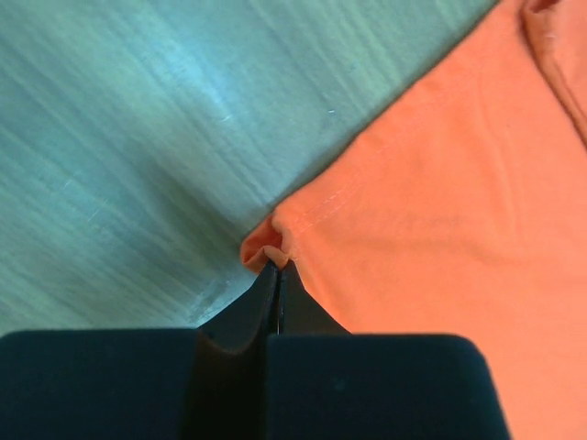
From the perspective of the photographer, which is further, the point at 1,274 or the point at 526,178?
the point at 526,178

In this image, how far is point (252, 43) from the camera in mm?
138

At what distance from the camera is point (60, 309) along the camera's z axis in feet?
0.457

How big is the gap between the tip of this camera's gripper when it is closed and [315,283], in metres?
0.026

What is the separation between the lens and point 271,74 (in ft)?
0.468

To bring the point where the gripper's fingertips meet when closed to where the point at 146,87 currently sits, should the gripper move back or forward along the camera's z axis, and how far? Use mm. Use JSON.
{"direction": "back", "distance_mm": 19}

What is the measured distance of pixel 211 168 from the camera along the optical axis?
0.144 m

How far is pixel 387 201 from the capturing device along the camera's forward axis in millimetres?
172

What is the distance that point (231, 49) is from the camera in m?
0.136

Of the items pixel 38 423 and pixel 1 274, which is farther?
pixel 1 274

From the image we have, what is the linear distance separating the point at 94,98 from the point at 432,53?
0.142m

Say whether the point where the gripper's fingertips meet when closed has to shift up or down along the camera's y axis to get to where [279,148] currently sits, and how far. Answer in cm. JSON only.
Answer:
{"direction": "up", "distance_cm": 5.0}

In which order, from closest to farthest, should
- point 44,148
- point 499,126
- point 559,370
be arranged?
1. point 44,148
2. point 499,126
3. point 559,370

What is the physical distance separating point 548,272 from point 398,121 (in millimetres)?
145

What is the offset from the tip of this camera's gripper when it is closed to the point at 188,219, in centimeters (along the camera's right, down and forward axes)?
(-3.7, -2.1, -0.3)

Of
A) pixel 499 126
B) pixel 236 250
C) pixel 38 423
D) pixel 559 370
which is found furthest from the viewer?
pixel 559 370

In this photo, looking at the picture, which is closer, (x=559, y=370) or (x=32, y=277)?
(x=32, y=277)

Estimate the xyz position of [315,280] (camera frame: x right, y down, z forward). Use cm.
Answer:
(0.9, 2.6, 16.7)

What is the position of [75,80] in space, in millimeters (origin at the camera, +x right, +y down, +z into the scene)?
(-76, -50, 123)

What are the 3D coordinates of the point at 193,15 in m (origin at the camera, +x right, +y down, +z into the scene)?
(-0.037, -0.076, 0.129)

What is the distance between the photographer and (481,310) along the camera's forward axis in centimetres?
21.0

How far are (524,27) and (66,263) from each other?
9.02 inches

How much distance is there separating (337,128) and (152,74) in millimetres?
77

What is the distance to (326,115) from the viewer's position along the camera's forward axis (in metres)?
0.154

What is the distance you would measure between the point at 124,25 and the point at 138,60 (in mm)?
12

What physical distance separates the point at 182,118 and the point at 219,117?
1.4cm

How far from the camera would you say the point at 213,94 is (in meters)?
0.138
